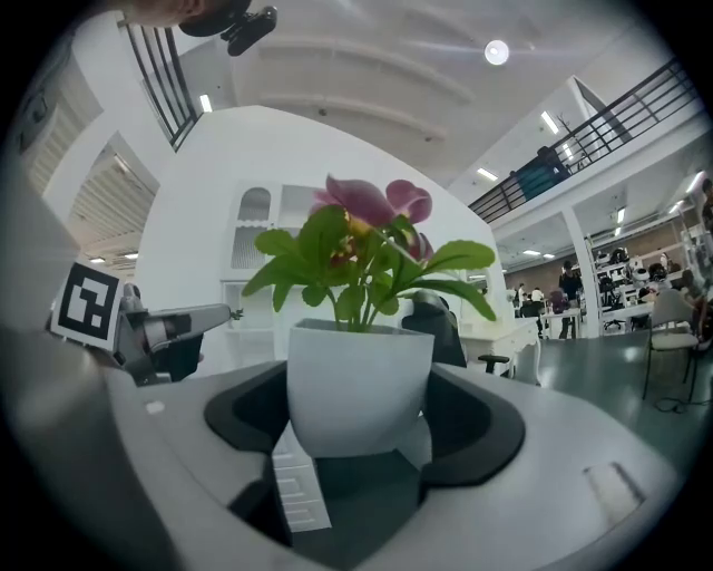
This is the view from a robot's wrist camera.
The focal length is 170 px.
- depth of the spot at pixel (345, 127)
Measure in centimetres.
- about 322.1 centimetres
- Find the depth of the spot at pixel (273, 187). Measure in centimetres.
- about 91.0 centimetres
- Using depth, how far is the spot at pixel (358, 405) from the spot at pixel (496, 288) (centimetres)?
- about 232.6 centimetres
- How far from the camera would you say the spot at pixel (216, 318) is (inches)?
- about 7.1 inches
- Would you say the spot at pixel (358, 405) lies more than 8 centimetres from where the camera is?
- no
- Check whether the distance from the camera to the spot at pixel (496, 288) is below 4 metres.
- yes
